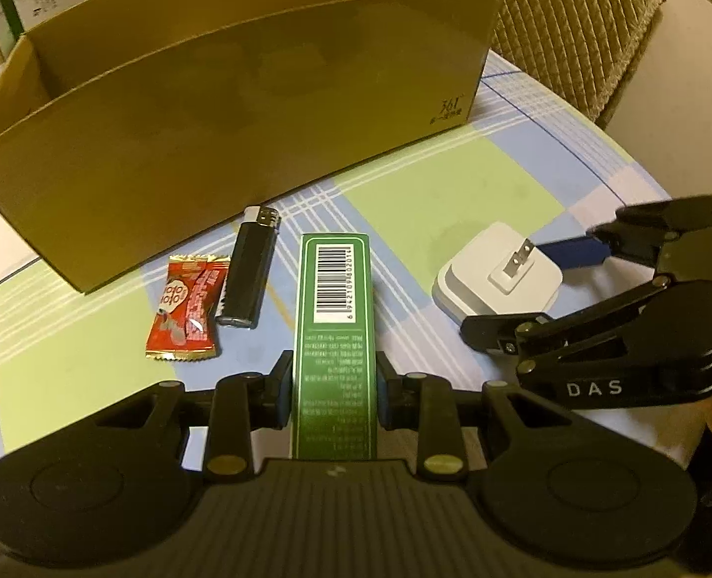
[request] depth from camera for the open cardboard box at [247, 119]
[reply] 172 mm.
[request] depth from camera for the long green box at [334, 332]
[reply] 135 mm.
[request] depth from camera for the white plug adapter at [500, 280]
[reply] 180 mm.
